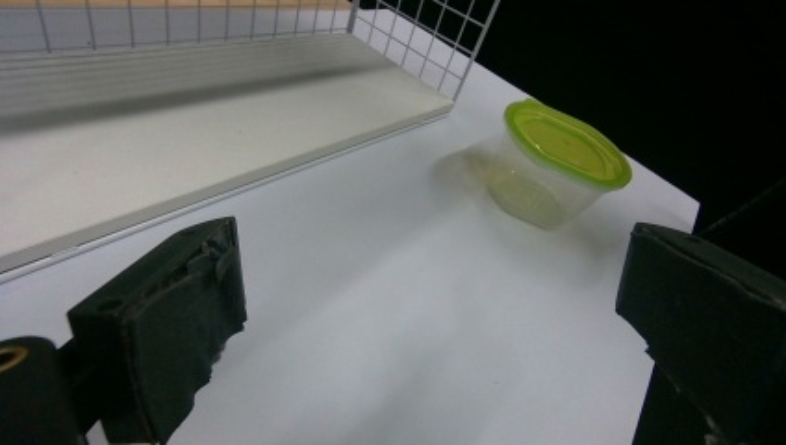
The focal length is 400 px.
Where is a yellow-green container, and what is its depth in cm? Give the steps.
Position in the image: (560, 165)
Endpoints: (497, 145), (603, 194)
Size in pixels = √((603 − 497)² + (194 − 145)²) = 117 px
True size ≈ 8.3 cm
Distance = focal length × true size ÷ size in pixels = 400 × 8.3 ÷ 117 = 28.4 cm
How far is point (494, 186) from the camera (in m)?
0.324
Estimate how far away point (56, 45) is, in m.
0.288
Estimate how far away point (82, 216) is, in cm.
18.2
